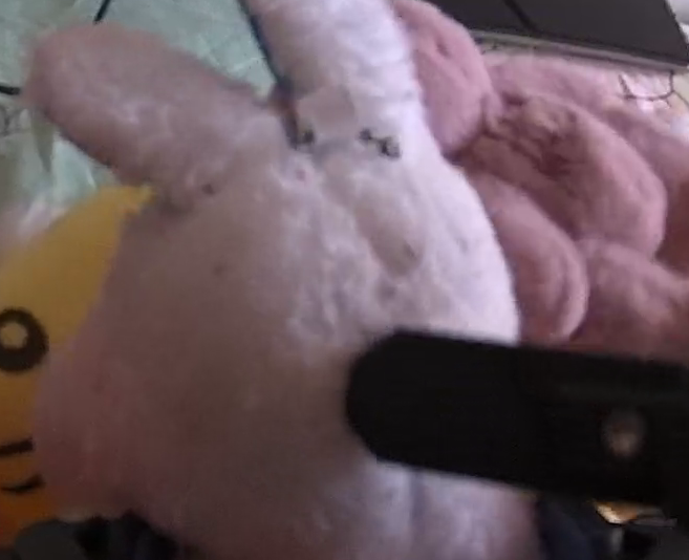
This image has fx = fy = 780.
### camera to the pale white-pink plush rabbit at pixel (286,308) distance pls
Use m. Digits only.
0.109

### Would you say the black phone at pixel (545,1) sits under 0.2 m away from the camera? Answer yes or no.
No

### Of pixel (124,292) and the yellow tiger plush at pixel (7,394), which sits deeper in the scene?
yellow tiger plush at pixel (7,394)

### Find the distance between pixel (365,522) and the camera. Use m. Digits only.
0.111

